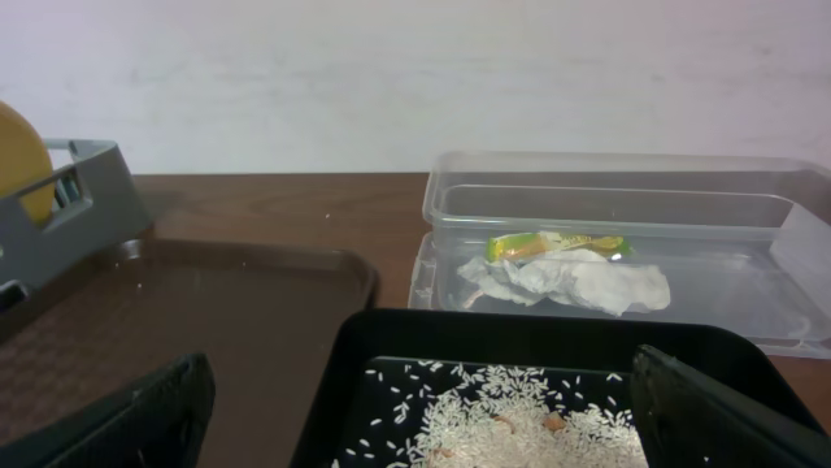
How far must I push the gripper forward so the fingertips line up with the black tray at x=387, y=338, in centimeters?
17.9
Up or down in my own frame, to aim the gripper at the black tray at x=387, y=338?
down
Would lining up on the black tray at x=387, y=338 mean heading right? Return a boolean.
false
